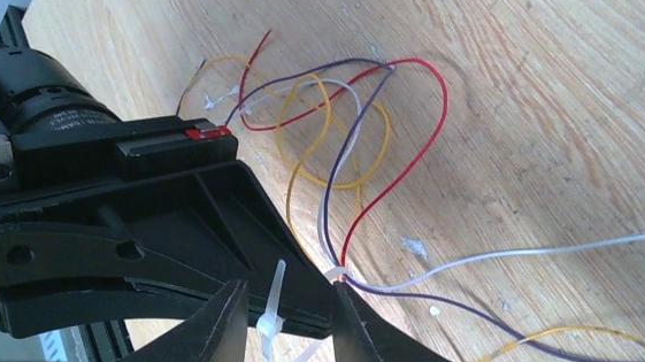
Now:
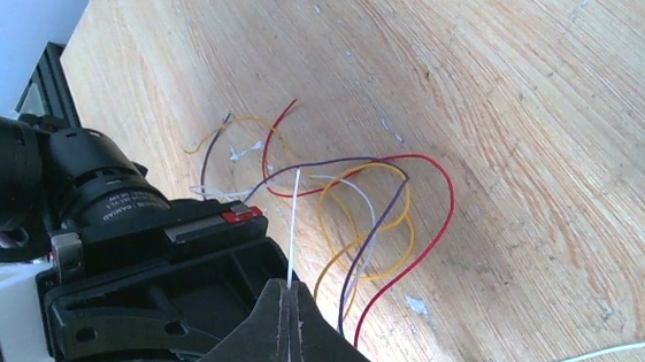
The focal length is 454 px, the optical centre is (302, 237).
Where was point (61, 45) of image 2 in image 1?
[23, 8]
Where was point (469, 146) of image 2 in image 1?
[471, 65]
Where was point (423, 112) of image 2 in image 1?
[418, 34]
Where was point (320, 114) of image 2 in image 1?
[303, 49]
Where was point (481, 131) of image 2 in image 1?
[483, 48]
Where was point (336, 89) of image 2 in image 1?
[320, 20]
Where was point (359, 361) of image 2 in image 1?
on the gripper
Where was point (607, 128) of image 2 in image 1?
[630, 28]
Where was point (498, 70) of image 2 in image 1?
out of view
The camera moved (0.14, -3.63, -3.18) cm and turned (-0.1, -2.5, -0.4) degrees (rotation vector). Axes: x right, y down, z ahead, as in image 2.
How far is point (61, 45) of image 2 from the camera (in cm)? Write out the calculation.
Same point in image 1: (23, 8)
Lens distortion: small
With the camera's turn undone = (23, 8) rotated by (0.1, 2.5, 0.4) degrees = (51, 11)
Parallax in y = 11 - 45 = -34 px
Pixels from centre = 11 - 237 = -226 px
Depth = (focal length * move down - pixels from centre * move ahead) / parallax = (454 * (-3.63) - (-226) * (-3.18)) / (-34) = (-1648.02 - 718.68) / (-34) = -2366.7 / (-34) = 69.6 cm
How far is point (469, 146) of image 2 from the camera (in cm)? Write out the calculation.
Same point in image 1: (471, 65)
Lens distortion: small
With the camera's turn undone = (471, 65) rotated by (0.1, 2.5, 0.4) degrees = (495, 62)
Parallax in y = 62 - 146 = -84 px
Pixels from centre = 62 - 237 = -175 px
Depth = (focal length * move down - pixels from centre * move ahead) / parallax = (454 * (-3.63) - (-175) * (-3.18)) / (-84) = (-1648.02 - 556.5) / (-84) = -2204.52 / (-84) = 26.2 cm
